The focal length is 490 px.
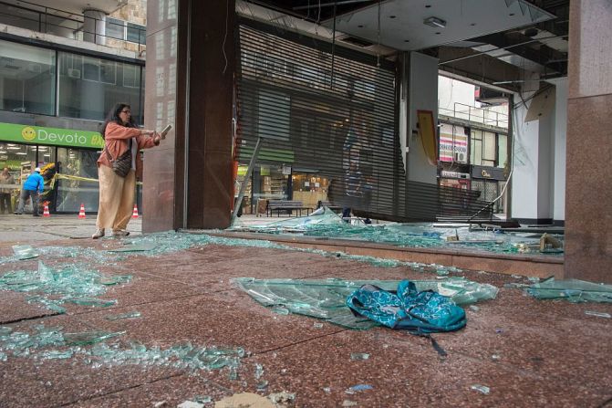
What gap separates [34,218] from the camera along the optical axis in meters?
15.0

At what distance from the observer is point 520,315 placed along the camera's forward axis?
102 inches

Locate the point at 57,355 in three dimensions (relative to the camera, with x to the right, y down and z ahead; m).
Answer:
(-0.97, 0.59, 1.90)

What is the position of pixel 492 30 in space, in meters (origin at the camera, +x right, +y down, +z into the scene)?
(4.12, -3.84, 10.79)

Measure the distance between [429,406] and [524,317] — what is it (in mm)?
1312

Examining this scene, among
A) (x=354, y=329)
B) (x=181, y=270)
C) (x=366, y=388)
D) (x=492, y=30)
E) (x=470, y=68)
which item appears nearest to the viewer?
(x=366, y=388)

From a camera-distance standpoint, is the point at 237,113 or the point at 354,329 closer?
the point at 354,329

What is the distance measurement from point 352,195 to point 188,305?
800cm

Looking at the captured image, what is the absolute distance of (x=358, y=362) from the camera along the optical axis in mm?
1874

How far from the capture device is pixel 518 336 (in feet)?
7.27

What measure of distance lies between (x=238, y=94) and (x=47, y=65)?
45.5 ft

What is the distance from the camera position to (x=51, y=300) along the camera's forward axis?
2.82 m

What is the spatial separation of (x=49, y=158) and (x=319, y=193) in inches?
451

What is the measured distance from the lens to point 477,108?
1212 inches

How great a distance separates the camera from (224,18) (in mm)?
7945

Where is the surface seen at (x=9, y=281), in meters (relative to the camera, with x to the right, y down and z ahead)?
(-2.04, 0.53, 3.35)

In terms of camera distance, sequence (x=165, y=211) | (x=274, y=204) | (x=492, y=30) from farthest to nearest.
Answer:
(x=274, y=204) > (x=492, y=30) > (x=165, y=211)

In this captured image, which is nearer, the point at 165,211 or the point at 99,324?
the point at 99,324

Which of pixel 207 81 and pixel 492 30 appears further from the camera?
pixel 492 30

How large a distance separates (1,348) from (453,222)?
10801 millimetres

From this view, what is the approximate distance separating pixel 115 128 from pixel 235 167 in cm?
223

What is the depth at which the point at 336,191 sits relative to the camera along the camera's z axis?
33.6ft

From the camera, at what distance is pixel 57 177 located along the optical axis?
18.8 meters
